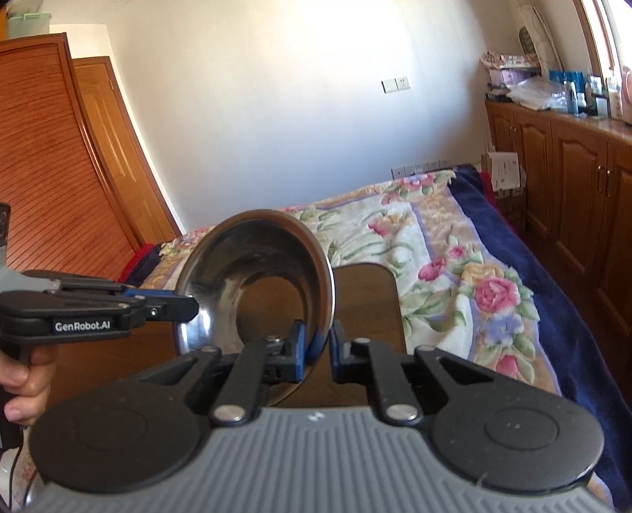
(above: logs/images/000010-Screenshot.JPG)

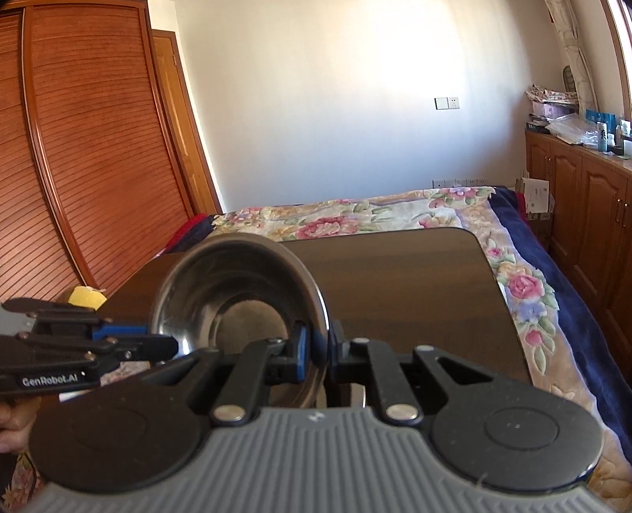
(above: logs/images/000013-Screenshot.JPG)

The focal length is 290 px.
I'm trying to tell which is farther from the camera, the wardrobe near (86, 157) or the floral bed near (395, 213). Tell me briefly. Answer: The floral bed, I'd say.
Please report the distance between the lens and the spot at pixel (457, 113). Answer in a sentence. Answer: I'd estimate 1.67 m.
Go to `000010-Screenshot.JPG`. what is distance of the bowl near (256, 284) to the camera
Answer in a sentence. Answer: That's 0.19 m.
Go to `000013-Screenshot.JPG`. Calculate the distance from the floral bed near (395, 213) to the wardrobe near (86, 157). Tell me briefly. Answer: Somewhere around 1.29 m.
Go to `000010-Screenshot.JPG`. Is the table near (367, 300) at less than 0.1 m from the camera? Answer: No
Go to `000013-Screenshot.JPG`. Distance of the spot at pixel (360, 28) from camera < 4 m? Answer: Yes
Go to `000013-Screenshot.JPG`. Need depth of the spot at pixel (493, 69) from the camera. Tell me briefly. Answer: Roughly 1.42 m.
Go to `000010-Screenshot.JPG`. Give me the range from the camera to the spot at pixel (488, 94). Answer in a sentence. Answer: Its depth is about 1.41 m.
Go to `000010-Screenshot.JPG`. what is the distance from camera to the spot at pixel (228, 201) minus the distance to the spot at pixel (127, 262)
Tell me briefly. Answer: About 0.99 m further away.
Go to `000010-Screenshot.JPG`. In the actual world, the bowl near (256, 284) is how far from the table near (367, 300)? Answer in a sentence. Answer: That's roughly 0.13 m.
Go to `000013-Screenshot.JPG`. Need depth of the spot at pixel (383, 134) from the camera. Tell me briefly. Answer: Maybe 1.90 m.
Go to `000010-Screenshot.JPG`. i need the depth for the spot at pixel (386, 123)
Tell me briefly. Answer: Looks like 1.73 m.
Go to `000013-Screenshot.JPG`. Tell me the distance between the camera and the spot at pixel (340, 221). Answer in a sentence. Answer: I'd say 1.27 m.
